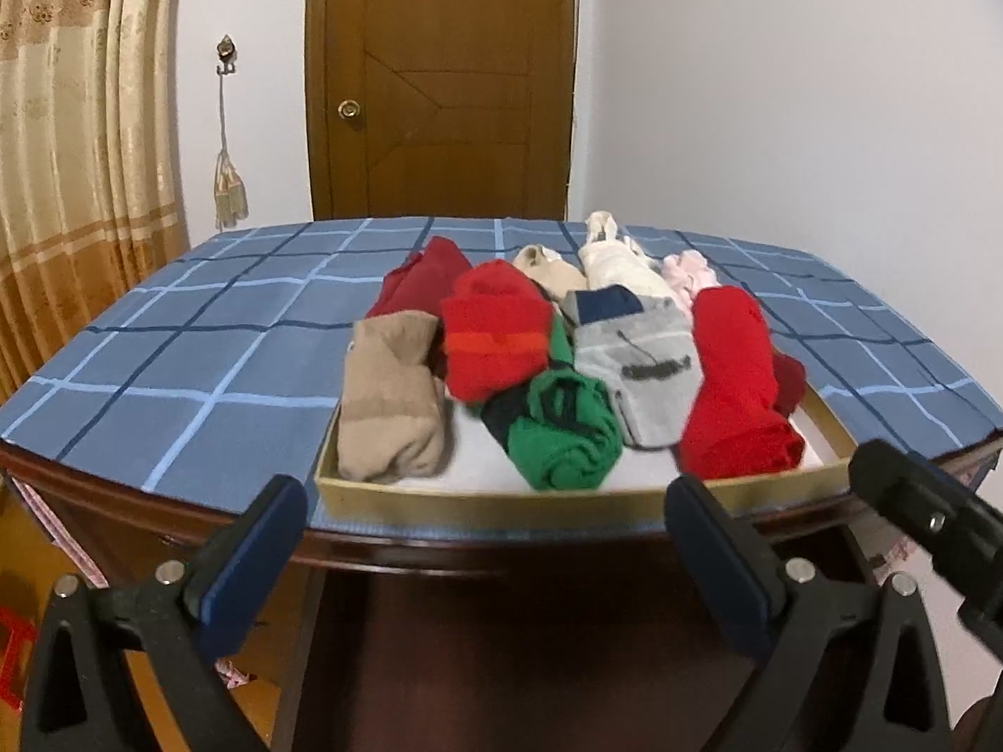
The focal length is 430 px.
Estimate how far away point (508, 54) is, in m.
1.131
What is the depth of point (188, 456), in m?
0.207
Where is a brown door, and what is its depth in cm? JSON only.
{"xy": [447, 50], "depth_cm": 107.3}
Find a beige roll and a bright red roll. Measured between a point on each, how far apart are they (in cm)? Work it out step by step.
Beige roll: pixel (391, 403), depth ≈ 19.3 cm
Bright red roll: pixel (497, 326), depth ≈ 21.0 cm
Gap in the image plane ≈ 6.1 cm
Depth gap = 21.0 - 19.3 = 1.7 cm
Total distance = sqrt(gap in the image plane^2 + depth gap^2) = sqrt(6.1^2 + 1.7^2) = 6.3 cm
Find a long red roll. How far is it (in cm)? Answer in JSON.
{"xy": [737, 389], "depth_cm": 20.0}
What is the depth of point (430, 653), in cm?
25.0
